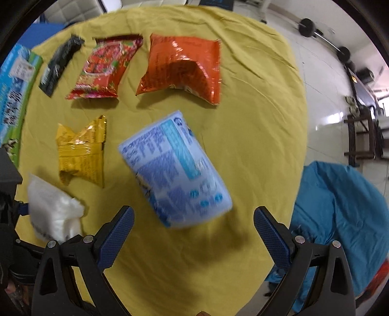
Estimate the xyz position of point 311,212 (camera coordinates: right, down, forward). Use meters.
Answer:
(0.356, 0.144, 0.332)

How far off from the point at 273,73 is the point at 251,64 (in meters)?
0.032

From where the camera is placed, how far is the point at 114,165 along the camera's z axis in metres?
0.158

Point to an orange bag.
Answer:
(184, 68)

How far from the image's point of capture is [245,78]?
0.152 meters

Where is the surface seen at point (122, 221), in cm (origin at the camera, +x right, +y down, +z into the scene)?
(-5.0, 4.0, 9.0)

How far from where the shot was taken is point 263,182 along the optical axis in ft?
0.485

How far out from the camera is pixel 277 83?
0.152m

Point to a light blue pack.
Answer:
[175,170]

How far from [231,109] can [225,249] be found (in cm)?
15.7

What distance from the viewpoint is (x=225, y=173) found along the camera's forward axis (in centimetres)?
15.1

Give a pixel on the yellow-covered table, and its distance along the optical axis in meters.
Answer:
[255,136], 0.151 meters

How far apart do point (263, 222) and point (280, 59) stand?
0.725 ft

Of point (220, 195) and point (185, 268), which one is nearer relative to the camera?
point (220, 195)

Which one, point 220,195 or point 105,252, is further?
point 220,195

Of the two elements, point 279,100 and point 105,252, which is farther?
point 279,100

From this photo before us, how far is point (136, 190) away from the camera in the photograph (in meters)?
0.156

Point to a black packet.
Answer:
[59, 64]

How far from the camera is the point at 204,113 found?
0.154 m

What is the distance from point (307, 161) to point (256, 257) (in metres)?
1.055

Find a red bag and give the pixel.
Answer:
(105,68)

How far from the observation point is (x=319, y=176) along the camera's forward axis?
0.365 m

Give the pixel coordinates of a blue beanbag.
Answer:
(340, 218)
